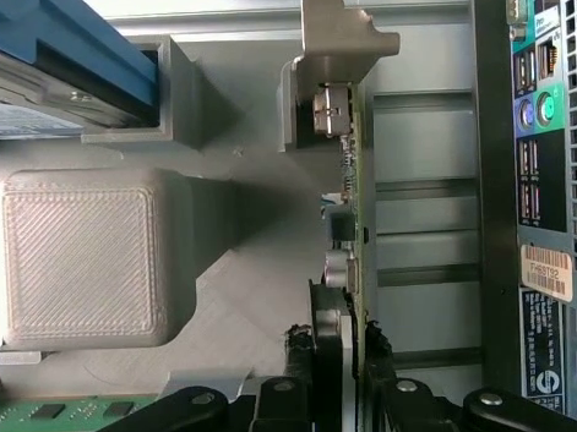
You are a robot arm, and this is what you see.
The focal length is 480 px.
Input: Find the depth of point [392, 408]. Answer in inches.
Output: From where the picture was taken, point [392, 408] is about 3.8 inches away.
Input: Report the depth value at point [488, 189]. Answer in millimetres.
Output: The depth of point [488, 189] is 202 millimetres.
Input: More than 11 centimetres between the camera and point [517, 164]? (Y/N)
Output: Y.
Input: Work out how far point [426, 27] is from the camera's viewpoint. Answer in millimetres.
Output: Looking through the camera, point [426, 27] is about 215 millimetres away.
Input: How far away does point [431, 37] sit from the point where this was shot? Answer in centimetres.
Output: In camera coordinates, point [431, 37] has a depth of 21.5 centimetres.
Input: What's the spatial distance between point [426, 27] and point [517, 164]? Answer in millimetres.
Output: The segment joining point [426, 27] and point [517, 164] has a length of 75 millimetres.
